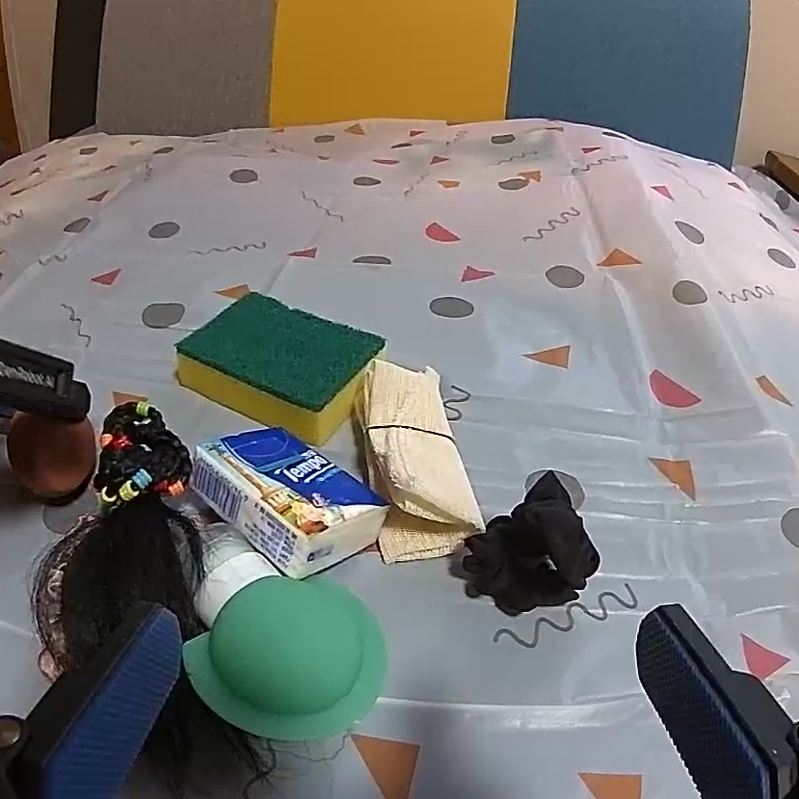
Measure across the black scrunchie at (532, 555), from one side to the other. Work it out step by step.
Real span ≈ 4.6 cm
Edges: (498, 517), (568, 601)
Apparent span = √((568 - 498)² + (601 - 517)²) = 109 px
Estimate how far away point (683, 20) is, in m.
0.67
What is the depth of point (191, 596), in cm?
19.9
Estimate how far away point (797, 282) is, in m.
0.44
